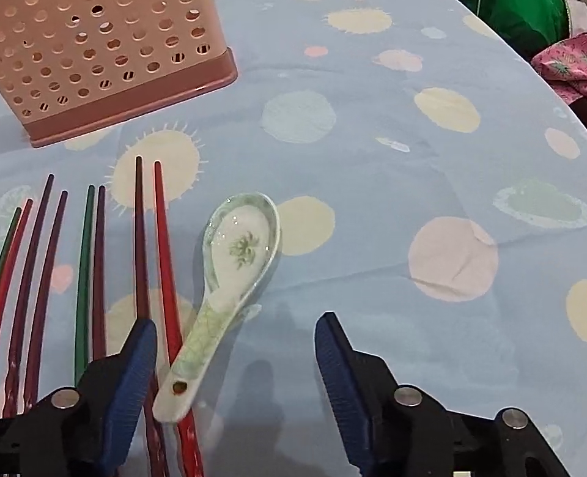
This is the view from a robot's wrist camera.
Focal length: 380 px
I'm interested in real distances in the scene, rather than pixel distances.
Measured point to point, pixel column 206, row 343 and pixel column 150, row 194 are 11.3 cm apart.
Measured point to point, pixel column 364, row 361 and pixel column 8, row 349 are 19.4 cm apart.
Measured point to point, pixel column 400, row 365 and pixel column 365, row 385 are 7.4 cm apart.
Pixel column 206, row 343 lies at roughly 14.0 cm from the camera.
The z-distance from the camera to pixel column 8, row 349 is 16.4 cm.
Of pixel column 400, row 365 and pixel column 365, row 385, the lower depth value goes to pixel column 365, row 385.
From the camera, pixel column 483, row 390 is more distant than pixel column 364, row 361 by 4.6 cm.
